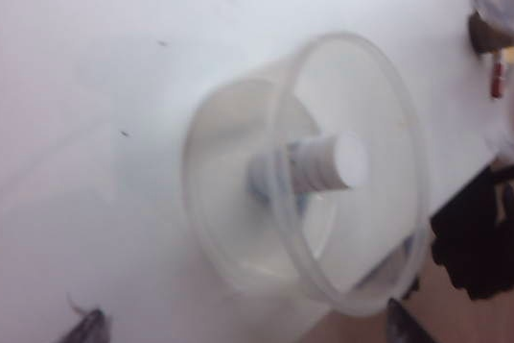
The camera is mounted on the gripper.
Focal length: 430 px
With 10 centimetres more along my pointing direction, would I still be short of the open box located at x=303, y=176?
Yes.
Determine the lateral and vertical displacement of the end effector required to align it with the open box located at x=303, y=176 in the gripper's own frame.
1.7 centimetres right, 5.2 centimetres down.
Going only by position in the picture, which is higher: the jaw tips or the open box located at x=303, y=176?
The open box located at x=303, y=176.
